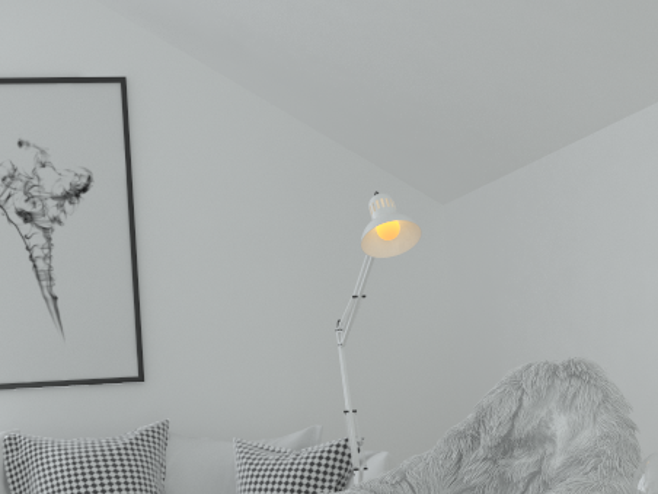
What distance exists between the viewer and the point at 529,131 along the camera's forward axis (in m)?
3.96

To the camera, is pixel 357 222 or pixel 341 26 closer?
pixel 341 26

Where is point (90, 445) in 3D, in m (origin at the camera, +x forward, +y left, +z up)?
(3.89, 0.73, -0.61)

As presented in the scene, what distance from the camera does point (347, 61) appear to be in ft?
13.4

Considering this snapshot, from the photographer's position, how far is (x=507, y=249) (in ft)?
14.2

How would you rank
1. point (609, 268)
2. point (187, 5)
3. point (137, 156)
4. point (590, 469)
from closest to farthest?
point (590, 469)
point (609, 268)
point (187, 5)
point (137, 156)

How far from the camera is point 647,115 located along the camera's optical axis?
3519mm

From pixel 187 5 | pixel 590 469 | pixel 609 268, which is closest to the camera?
pixel 590 469

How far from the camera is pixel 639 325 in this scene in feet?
11.7

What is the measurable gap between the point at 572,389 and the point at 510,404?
0.56ft

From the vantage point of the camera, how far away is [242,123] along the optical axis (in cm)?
466

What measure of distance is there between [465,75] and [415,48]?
16 centimetres

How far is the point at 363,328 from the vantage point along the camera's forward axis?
468 centimetres

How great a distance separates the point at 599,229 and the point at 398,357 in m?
1.16

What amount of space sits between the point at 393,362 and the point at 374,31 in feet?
4.45

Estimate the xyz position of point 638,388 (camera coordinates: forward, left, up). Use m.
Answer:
(3.57, -0.83, -0.38)

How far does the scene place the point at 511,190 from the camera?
4.29 meters

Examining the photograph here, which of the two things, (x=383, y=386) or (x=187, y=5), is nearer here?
(x=187, y=5)

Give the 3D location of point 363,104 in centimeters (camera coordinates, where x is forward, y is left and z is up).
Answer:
(433, -11, 46)

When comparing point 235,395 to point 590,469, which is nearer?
point 590,469

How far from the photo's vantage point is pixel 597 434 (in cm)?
272

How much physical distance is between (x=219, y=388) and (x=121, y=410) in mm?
354

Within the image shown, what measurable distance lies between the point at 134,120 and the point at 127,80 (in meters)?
0.14
